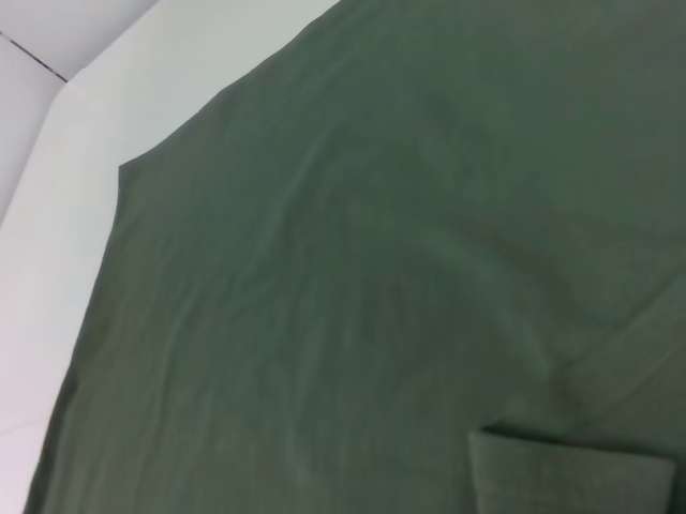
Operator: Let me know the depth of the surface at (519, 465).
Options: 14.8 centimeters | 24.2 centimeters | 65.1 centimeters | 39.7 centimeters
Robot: 24.2 centimeters
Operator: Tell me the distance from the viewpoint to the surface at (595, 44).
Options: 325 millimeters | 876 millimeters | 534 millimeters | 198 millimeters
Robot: 325 millimeters
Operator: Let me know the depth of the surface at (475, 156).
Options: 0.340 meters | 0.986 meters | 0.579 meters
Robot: 0.340 meters
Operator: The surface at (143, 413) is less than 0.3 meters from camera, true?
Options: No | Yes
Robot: No
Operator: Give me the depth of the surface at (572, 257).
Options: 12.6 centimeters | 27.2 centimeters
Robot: 27.2 centimeters
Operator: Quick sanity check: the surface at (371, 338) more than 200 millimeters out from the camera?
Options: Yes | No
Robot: Yes
